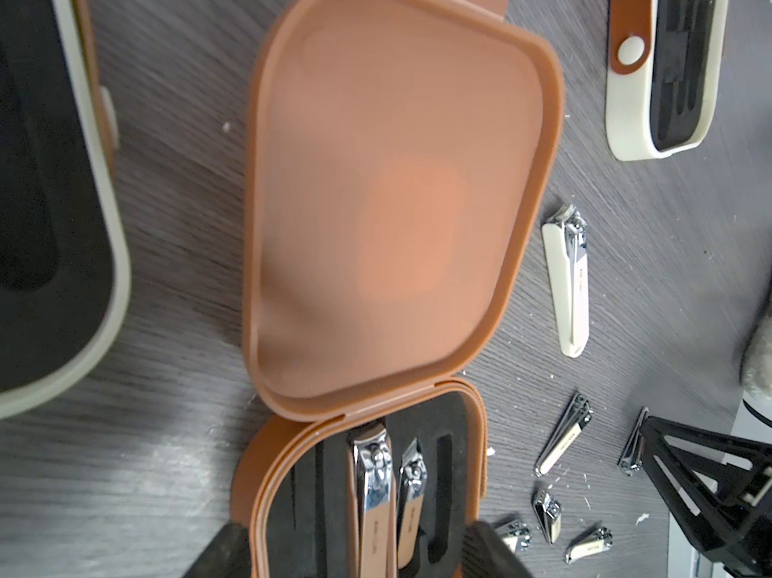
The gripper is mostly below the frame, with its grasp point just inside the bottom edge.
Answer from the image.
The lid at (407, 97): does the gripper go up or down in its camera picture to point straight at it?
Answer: up
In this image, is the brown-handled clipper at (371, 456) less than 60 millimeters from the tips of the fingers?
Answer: yes
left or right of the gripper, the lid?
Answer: right
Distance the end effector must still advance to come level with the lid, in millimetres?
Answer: 51 millimeters
